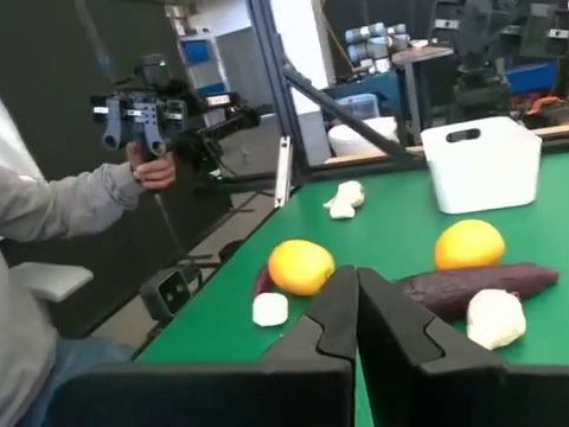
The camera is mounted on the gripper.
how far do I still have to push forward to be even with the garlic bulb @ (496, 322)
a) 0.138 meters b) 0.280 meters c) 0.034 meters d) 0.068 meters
a) 0.138 meters
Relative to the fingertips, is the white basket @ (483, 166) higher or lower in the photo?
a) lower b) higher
b) higher
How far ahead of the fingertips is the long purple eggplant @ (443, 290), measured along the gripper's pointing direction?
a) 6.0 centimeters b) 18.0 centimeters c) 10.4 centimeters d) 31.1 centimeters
b) 18.0 centimeters
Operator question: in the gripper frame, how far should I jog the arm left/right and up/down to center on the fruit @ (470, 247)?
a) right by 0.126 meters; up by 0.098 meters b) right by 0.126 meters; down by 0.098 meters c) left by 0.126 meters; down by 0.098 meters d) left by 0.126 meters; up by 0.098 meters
b) right by 0.126 meters; down by 0.098 meters
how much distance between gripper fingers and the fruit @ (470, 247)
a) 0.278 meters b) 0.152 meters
a) 0.278 meters
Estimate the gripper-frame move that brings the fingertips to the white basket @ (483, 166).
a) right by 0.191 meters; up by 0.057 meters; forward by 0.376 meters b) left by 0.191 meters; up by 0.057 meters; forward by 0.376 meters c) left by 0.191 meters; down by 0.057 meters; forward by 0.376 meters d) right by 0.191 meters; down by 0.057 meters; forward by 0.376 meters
d) right by 0.191 meters; down by 0.057 meters; forward by 0.376 meters
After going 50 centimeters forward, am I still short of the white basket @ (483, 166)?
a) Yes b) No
b) No
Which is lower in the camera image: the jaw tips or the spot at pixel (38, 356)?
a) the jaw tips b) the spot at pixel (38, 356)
b) the spot at pixel (38, 356)
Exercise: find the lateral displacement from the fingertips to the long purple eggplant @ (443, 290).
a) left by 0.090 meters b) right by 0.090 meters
b) right by 0.090 meters
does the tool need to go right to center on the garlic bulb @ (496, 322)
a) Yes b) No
a) Yes
